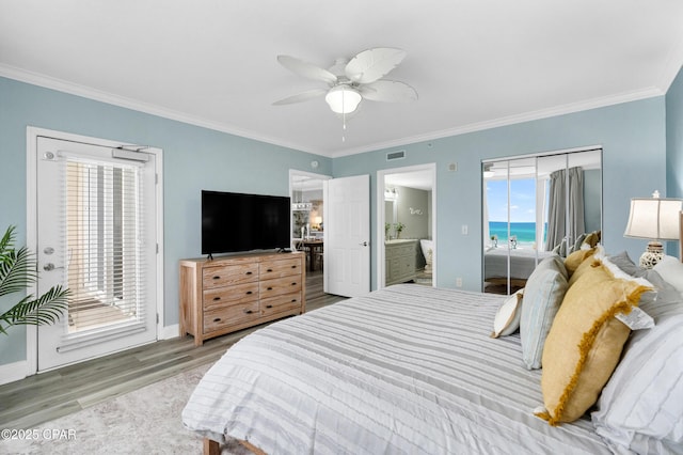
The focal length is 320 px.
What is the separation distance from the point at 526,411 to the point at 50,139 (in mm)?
3855

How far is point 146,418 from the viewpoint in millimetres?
2078

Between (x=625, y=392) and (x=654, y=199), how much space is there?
7.07 ft

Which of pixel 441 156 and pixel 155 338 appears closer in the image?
pixel 155 338

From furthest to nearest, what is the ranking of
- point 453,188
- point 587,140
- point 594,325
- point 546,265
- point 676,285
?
1. point 453,188
2. point 587,140
3. point 546,265
4. point 676,285
5. point 594,325

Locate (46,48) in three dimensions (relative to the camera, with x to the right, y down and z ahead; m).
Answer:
(-2.13, -1.29, 2.30)

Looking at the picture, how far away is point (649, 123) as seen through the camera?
310 centimetres

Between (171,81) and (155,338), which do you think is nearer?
(171,81)

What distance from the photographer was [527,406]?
3.38 ft

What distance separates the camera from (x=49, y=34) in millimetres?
2135

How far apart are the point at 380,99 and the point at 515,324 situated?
1846mm

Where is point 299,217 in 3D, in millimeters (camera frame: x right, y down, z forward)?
(-1371, -330, 10406)

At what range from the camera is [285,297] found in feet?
13.9

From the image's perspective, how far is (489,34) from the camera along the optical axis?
2.15 meters

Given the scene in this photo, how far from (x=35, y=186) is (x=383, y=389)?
330cm

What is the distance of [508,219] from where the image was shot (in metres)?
3.93

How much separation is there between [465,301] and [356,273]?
2.98m

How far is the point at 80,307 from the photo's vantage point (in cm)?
297

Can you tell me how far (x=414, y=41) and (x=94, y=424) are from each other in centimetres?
328

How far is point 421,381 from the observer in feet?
3.92

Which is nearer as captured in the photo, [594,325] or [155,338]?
[594,325]

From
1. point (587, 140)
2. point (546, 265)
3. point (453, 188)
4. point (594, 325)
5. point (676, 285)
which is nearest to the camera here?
point (594, 325)

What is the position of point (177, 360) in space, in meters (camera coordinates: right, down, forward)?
(-1.54, 1.25, 3.00)
